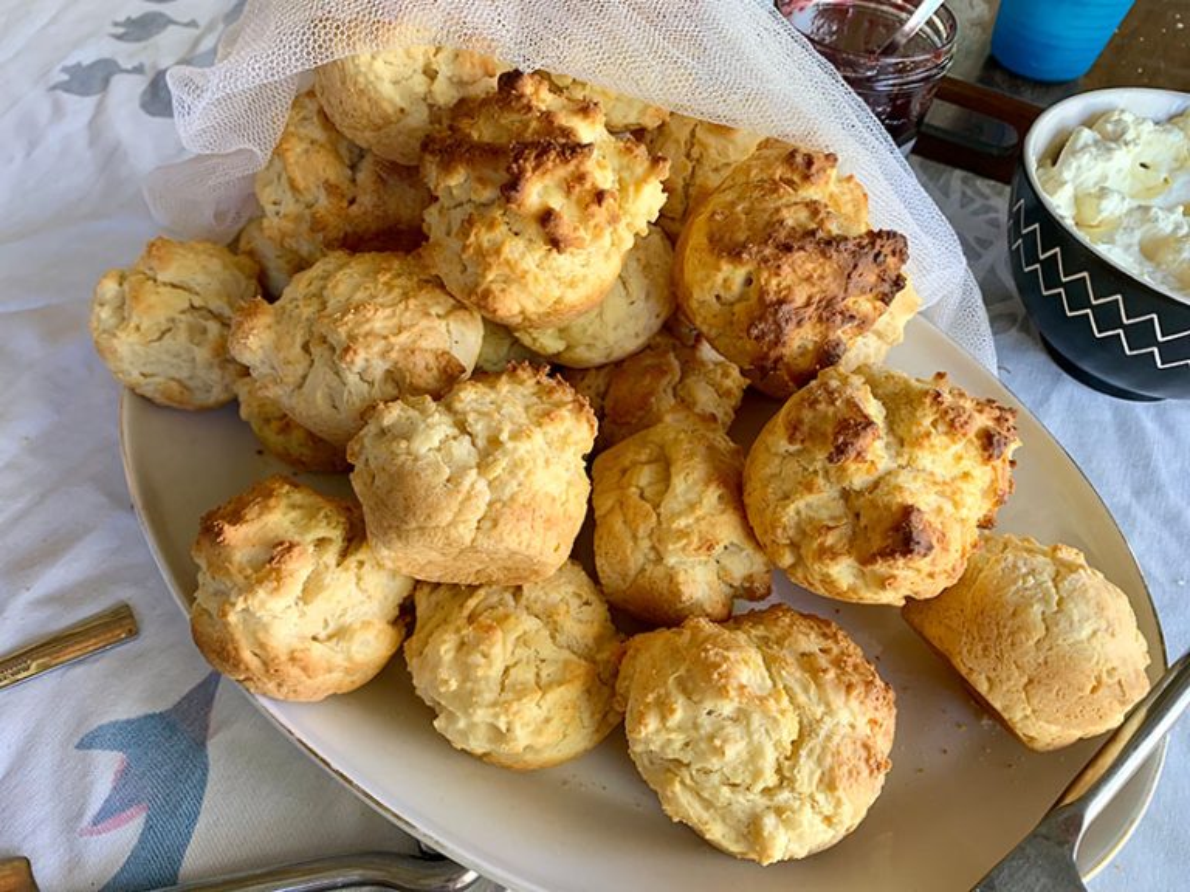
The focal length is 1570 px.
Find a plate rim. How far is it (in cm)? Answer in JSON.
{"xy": [467, 858], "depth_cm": 37.6}
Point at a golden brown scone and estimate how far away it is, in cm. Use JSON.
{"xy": [760, 728], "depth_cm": 36.9}
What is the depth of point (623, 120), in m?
0.443
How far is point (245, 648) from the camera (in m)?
0.384
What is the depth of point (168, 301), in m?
0.444
